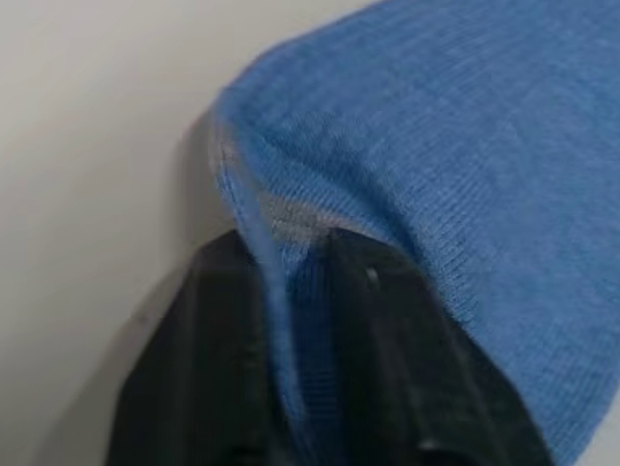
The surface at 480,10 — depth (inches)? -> Roughly 5.5 inches.
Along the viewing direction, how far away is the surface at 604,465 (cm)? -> Roughly 10.3 centimeters.
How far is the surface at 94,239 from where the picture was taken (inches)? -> Roughly 3.7 inches.
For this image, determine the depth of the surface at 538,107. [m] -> Roughly 0.133 meters.
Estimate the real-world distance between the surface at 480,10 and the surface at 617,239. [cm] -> Roughly 5.5 centimeters.
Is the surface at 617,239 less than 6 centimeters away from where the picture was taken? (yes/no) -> No.
